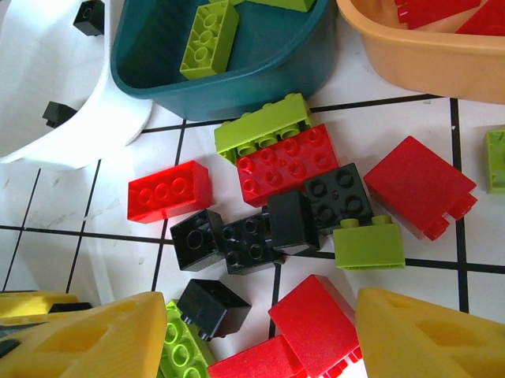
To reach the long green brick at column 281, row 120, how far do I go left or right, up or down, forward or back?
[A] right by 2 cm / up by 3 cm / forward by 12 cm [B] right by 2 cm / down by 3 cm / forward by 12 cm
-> A
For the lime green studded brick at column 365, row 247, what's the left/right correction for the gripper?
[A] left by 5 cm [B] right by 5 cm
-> B
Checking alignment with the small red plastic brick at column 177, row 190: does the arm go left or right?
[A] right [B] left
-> B
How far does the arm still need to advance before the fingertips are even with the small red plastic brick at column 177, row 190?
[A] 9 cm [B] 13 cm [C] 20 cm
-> B
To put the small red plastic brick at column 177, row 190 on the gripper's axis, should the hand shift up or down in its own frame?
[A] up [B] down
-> B
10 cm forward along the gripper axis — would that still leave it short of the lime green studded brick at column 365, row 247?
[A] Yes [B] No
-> B
